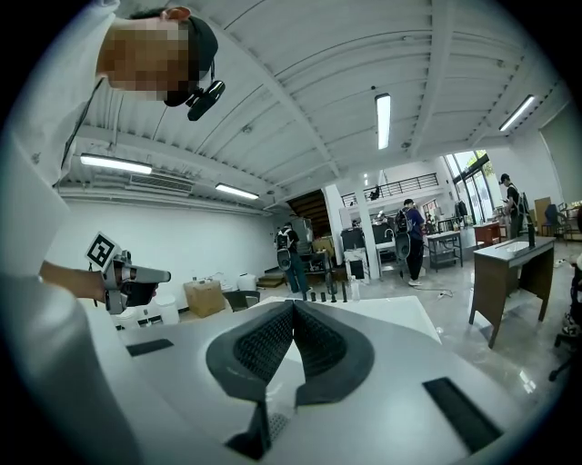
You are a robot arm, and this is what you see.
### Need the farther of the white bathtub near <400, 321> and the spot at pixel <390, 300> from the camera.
The more distant is the spot at pixel <390, 300>.

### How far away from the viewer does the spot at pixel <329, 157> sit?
Somewhere near 2.35 m.

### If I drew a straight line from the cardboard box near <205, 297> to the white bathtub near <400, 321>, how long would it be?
Roughly 2.94 m.

